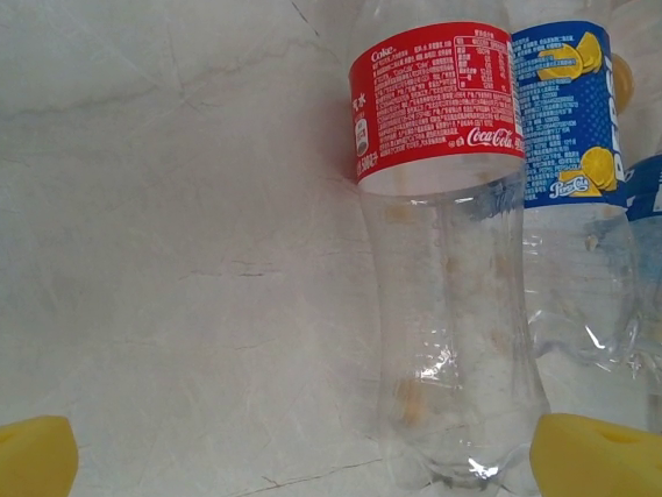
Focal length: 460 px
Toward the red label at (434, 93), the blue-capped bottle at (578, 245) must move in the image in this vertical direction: up.
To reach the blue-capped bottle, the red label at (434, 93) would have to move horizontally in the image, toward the right.
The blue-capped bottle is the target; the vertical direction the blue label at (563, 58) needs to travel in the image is down.
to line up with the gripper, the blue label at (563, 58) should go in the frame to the left.
